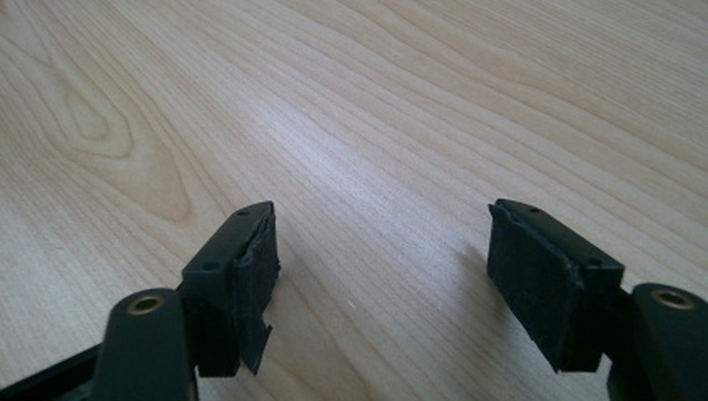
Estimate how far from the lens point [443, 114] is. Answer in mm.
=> About 138 millimeters.
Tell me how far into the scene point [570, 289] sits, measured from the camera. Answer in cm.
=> Depth: 6.2 centimeters.
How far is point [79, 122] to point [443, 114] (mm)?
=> Roughly 136 millimeters.
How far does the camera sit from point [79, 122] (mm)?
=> I'd estimate 134 millimeters.
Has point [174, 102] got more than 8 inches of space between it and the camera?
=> No.
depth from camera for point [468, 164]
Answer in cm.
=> 12.6 centimeters from the camera.
